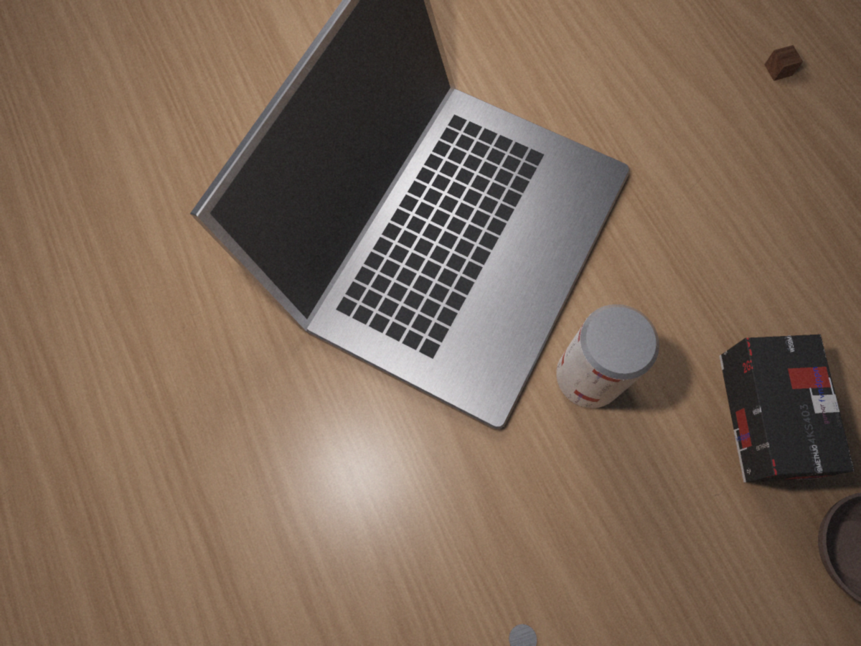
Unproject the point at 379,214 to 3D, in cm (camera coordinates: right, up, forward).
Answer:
(-5.4, 11.5, 73.2)

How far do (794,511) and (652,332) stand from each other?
24.1cm

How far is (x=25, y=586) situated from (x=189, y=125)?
19.55 inches

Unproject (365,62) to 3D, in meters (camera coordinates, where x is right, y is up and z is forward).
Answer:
(-0.059, 0.237, 0.628)

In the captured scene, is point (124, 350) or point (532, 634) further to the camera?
point (124, 350)

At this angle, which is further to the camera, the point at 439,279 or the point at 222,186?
the point at 439,279

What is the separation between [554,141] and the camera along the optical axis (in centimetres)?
76.2

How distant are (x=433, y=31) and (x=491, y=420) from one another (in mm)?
399

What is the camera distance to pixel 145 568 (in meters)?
0.628

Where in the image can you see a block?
[783, 62]

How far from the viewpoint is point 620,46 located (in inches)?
32.26

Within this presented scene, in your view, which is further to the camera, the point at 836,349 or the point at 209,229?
the point at 836,349

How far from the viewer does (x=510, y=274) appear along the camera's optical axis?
711 millimetres

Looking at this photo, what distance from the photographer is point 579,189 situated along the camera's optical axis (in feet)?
2.438

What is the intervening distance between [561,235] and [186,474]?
0.445 meters

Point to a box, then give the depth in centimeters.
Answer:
(784, 409), 61.6 centimeters

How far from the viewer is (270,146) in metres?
0.559

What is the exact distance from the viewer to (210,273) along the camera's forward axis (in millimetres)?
722

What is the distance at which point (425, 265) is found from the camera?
0.712 meters
